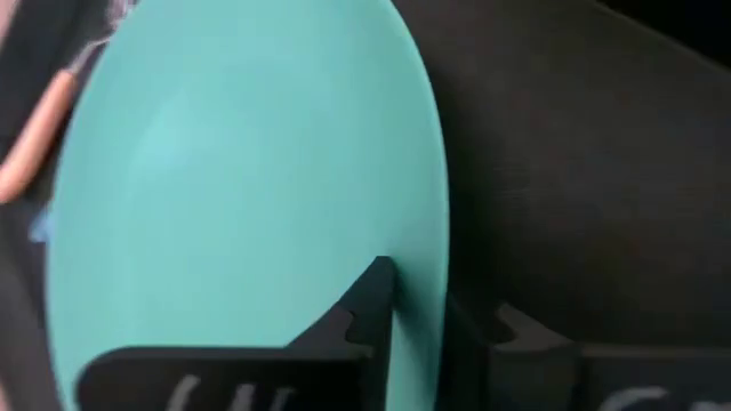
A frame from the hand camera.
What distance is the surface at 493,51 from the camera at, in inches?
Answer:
Estimated at 4.7 in.
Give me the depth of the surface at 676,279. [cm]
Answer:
That's 9.4 cm.
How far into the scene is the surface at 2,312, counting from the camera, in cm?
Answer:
24.1 cm, roughly.
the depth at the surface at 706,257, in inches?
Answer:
The surface at 706,257 sits about 3.6 in away.
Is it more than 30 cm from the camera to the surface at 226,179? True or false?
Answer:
false
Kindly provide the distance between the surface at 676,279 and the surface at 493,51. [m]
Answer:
0.083 m or so.
